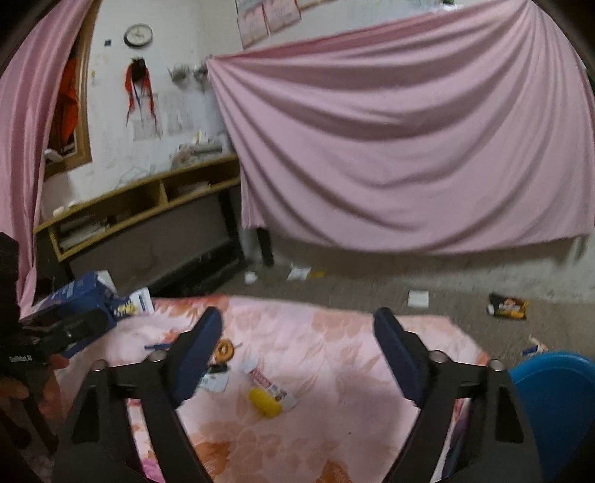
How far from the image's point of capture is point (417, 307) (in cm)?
85.3

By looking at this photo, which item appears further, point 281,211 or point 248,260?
point 248,260

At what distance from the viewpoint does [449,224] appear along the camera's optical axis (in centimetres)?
70.4

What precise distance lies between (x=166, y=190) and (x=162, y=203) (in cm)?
11.1

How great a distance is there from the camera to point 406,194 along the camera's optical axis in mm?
780

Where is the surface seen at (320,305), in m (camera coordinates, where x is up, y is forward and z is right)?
(-0.259, 1.012, 0.114)

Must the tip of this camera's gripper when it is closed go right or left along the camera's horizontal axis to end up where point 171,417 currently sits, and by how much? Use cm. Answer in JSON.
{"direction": "left", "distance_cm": 3.5}

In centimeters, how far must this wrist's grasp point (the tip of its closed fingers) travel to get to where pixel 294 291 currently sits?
104.1

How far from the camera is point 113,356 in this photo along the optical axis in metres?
0.192

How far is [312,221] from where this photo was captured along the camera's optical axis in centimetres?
101.1

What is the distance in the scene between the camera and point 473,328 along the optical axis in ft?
2.117

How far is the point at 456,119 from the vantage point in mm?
562

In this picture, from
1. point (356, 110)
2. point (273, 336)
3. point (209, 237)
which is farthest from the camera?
point (209, 237)

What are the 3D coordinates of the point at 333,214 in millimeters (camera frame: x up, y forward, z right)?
(144, 957, 164)

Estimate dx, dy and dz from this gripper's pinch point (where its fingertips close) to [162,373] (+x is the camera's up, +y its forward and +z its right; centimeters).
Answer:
(-0.7, -6.8, -4.7)

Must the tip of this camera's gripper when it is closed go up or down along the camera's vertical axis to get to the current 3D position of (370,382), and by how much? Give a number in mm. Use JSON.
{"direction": "down", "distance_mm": 74}

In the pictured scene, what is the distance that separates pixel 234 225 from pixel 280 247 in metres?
0.389

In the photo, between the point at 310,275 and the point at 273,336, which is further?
the point at 310,275

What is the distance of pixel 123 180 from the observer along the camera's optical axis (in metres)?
0.908

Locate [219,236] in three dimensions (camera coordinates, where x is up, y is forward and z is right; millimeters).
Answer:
(82, 1497, -513)

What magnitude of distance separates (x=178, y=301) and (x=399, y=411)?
0.332 metres

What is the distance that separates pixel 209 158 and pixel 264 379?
43.97 inches

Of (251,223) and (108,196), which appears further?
(251,223)

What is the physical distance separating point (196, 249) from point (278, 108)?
0.962 meters

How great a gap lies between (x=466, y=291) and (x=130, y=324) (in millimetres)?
1193

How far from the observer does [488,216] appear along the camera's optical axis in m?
0.597

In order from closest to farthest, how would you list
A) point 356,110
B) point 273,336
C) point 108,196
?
1. point 273,336
2. point 108,196
3. point 356,110
